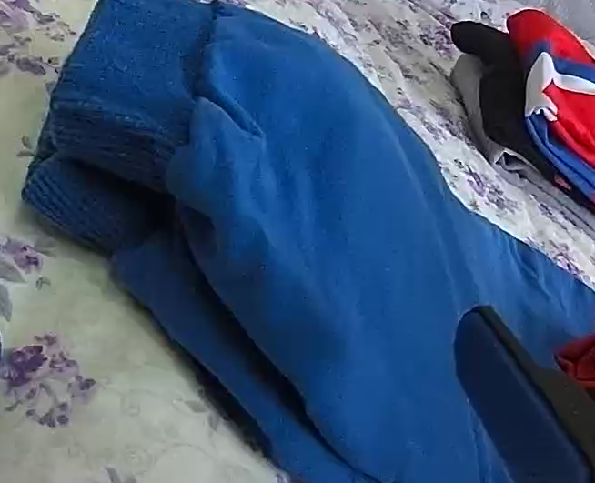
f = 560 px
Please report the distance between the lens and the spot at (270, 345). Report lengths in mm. 115 millimetres
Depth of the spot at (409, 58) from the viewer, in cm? 56.7 centimetres
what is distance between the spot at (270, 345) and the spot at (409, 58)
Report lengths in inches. 20.3 inches
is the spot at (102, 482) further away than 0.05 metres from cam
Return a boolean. True
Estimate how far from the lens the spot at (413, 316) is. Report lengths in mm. 155 millimetres
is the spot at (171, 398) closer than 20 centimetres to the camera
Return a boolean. True
